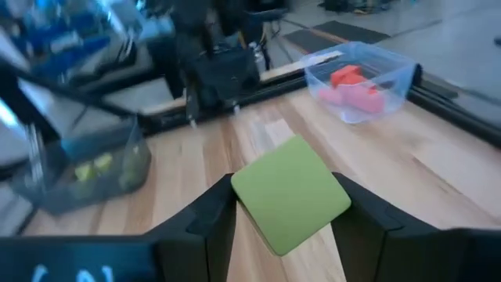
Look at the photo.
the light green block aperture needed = 2.8cm
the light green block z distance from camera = 8.1cm
